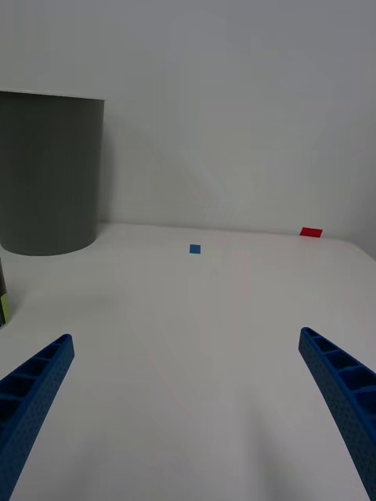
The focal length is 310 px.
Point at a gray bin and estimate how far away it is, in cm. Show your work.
Pixel: (48, 176)
Opposite edges: (52, 95), (52, 255)
Size in pixels = 255 - 95 = 160 px
Actual size ≈ 24.2 cm
Depth = focal length * actual size / size in pixels = 310 * 24.2 / 160 = 46.9 cm
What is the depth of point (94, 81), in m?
0.55
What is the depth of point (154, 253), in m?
0.53
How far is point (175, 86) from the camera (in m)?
0.54
